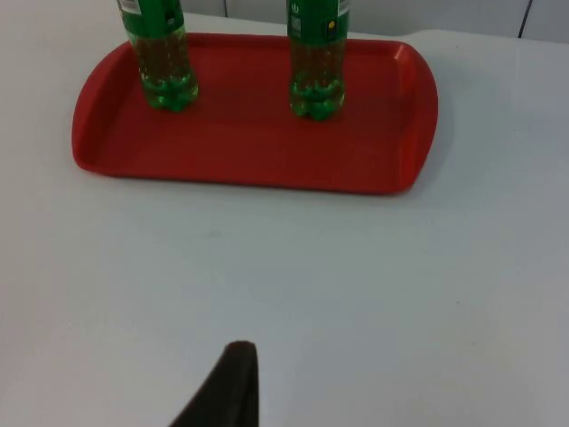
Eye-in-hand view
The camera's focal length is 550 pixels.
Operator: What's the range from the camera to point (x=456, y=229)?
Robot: Approximately 19.7 in
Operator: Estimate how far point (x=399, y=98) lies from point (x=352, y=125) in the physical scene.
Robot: Approximately 2.7 in
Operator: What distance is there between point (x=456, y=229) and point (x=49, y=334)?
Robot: Approximately 14.1 in
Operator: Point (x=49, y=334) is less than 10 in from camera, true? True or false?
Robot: False
